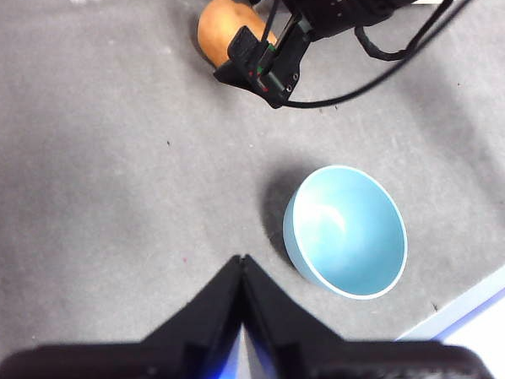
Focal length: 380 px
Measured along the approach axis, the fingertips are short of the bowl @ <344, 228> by 251 millimeters.
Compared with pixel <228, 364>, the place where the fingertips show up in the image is higher.
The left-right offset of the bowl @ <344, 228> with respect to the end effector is 106 millimeters to the right.
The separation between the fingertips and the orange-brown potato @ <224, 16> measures 320 millimeters.
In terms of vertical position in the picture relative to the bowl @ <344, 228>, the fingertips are further down.
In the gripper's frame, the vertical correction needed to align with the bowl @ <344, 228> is 104 millimeters down.
